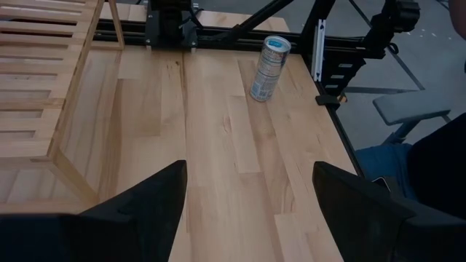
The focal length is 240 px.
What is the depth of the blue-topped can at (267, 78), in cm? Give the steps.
Real size ~ 14.1 cm
Edge pixels: (261, 101), (279, 36)
Size in pixels = sqrt((279 - 261)**2 + (101 - 36)**2) = 67 px
Distance from the camera = focal length * real size / size in pixels = 240 * 14.1 / 67 = 50.5 cm
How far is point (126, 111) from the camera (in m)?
0.460
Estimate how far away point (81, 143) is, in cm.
40.5
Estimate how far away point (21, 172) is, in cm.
36.2
